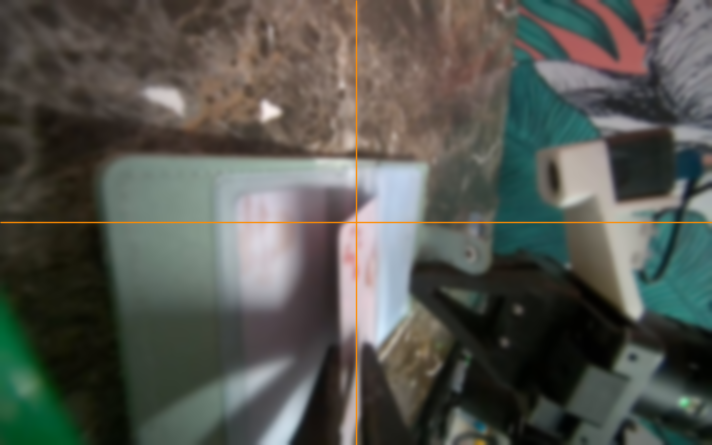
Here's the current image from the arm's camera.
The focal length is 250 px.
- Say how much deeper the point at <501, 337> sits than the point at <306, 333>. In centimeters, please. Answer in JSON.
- {"estimate_cm": 4.9}
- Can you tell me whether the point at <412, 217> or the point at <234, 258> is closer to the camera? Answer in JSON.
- {"estimate": "point at <234, 258>"}
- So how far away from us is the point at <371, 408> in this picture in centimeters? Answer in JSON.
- {"estimate_cm": 6.4}
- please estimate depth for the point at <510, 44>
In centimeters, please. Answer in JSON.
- {"estimate_cm": 37.2}
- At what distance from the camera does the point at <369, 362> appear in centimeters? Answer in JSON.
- {"estimate_cm": 8.1}
